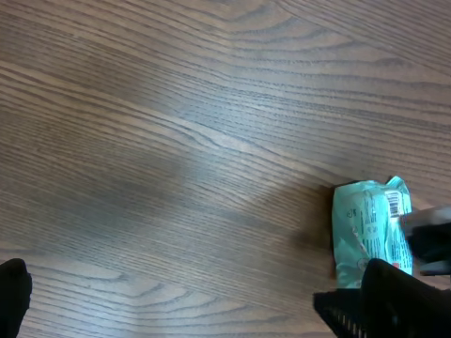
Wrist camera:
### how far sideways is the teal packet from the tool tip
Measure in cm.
Right 17.2 centimetres

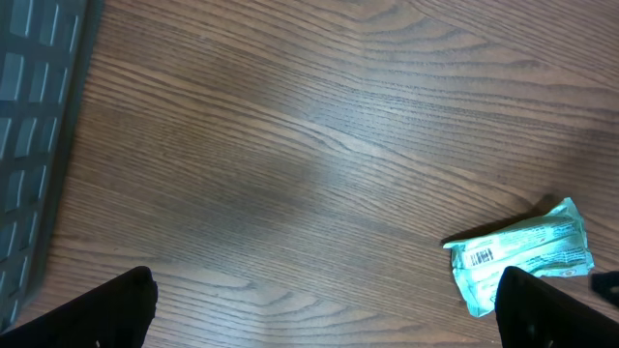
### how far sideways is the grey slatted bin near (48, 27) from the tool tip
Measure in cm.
Left 15.9 centimetres

